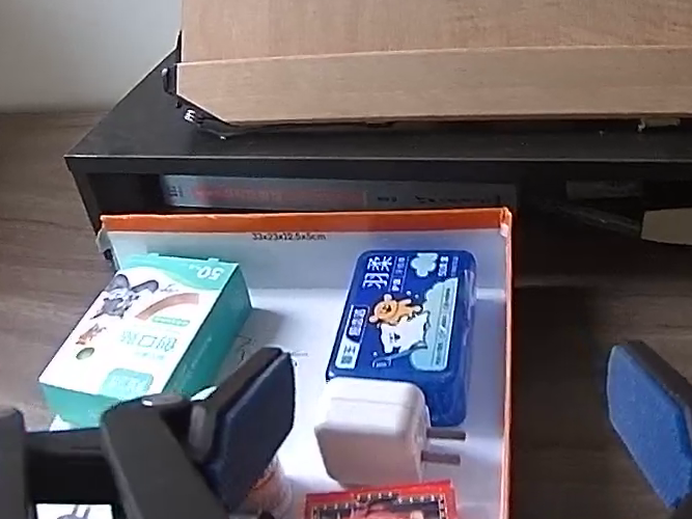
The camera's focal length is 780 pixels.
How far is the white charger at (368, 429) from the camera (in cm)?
30.1
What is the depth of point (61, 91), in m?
0.662
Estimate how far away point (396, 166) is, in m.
0.382
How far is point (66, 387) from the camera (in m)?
0.318
